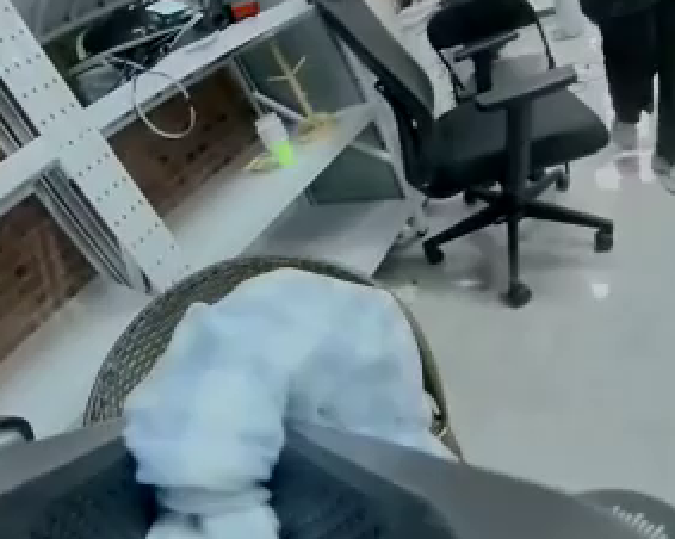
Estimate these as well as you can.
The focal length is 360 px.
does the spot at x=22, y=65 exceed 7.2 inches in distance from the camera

yes

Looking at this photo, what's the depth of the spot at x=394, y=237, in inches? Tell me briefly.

The z-distance from the camera to the spot at x=394, y=237 is 54.4 inches.

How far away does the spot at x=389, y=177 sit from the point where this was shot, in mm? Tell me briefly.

The spot at x=389, y=177 lies at roughly 1518 millimeters from the camera.

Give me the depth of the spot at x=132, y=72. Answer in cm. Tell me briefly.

The distance between the lens and the spot at x=132, y=72 is 67.7 centimeters.

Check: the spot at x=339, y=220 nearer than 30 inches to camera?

no

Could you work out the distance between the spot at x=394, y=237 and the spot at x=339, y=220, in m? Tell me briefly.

The spot at x=339, y=220 lies at a distance from the spot at x=394, y=237 of about 0.310 meters.

